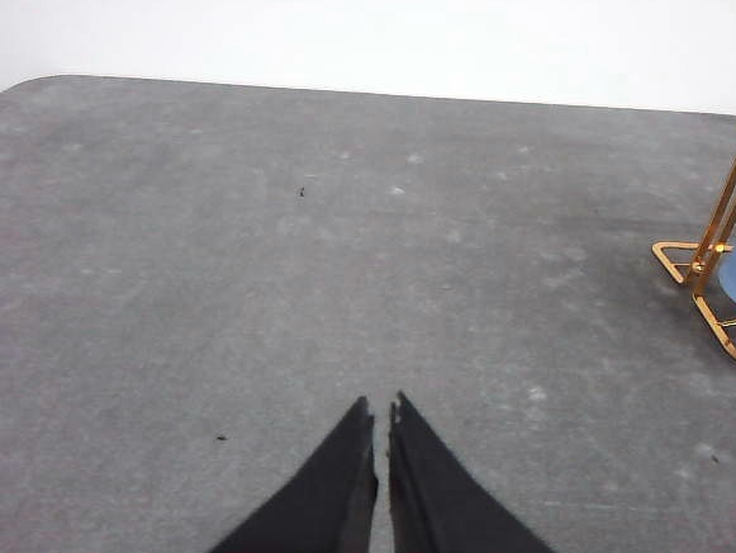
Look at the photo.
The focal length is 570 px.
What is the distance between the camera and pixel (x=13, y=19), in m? 0.658 metres
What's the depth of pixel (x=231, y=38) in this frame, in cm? 66.3 centimetres
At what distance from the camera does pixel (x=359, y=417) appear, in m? 0.113 metres
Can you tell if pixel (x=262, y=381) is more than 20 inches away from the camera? No
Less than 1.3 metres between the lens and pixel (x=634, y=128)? Yes
